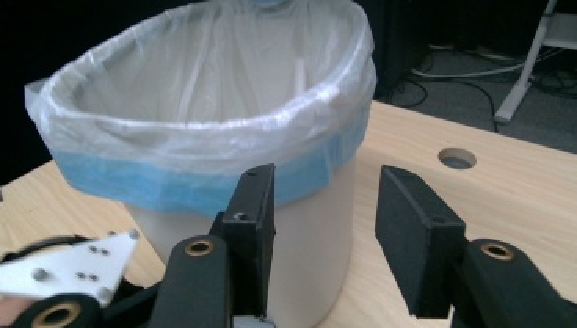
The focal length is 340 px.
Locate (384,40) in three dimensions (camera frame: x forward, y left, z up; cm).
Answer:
(159.4, -45.3, 58.1)

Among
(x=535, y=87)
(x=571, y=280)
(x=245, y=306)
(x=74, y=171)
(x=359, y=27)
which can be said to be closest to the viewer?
(x=245, y=306)

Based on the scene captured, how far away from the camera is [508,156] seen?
0.450 m

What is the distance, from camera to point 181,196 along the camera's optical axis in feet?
0.552

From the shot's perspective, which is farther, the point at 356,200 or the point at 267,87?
the point at 356,200

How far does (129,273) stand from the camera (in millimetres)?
380

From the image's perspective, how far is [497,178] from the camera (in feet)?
1.383

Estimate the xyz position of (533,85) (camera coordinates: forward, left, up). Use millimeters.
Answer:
(1802, -1318, 421)

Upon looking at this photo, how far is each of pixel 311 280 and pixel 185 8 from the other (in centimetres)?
25.4

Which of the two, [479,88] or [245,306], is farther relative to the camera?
[479,88]

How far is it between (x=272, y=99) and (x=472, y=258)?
28.3 cm

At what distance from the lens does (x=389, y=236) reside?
0.297 feet

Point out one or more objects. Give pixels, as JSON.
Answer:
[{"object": "blue band", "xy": [196, 179]}]

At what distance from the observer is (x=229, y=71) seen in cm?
32.2

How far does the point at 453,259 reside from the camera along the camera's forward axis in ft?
0.230

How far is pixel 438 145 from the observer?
19.00 inches

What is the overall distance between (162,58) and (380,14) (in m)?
1.430

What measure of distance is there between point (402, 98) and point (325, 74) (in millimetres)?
1698
